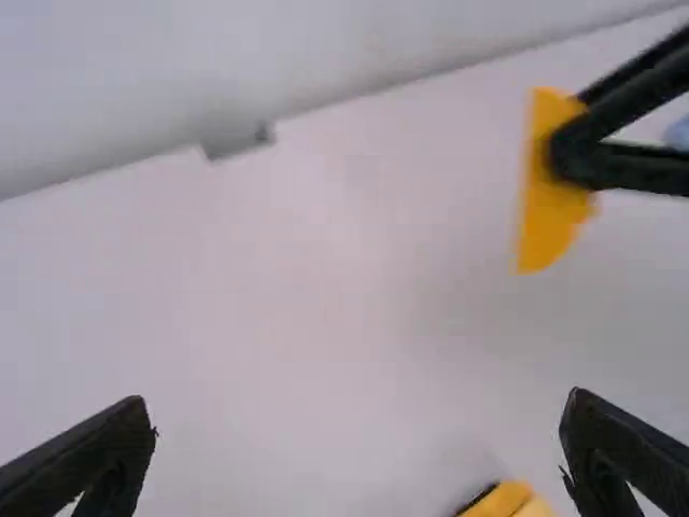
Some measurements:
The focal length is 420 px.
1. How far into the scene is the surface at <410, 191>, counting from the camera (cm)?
37.4 cm
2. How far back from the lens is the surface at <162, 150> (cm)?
38.8 cm
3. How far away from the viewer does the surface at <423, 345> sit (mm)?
280 mm
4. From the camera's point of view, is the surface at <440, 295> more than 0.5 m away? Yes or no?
No
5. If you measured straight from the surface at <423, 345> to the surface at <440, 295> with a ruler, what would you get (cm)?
4.4 cm
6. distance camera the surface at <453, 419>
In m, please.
0.250 m
